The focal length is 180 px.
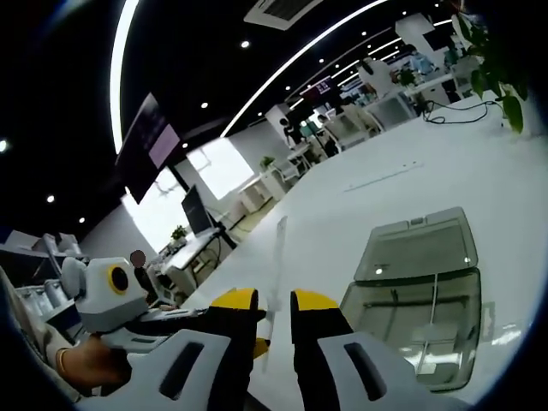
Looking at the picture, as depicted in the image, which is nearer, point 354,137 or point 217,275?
point 217,275

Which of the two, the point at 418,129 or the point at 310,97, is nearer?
the point at 418,129

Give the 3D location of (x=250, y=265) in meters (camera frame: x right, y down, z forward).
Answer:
(-0.073, 0.173, 0.534)

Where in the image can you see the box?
(424, 321)

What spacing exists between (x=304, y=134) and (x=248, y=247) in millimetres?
3505

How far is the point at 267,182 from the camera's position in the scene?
13.144 ft

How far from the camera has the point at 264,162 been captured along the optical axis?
4221mm

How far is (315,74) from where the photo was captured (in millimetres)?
4350

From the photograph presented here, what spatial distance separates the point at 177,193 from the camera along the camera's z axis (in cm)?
422.2

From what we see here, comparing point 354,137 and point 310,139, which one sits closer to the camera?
point 354,137

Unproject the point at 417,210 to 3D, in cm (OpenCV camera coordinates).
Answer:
(26.5, 0.1, 26.0)

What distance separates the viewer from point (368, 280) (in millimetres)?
183

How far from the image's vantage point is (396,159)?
47.7 centimetres

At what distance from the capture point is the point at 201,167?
4.838 m

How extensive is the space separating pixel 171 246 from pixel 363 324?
3.220 meters

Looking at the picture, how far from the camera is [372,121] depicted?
5.292 ft

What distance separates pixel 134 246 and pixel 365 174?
472.5 centimetres

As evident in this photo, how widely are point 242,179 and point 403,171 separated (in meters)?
5.202
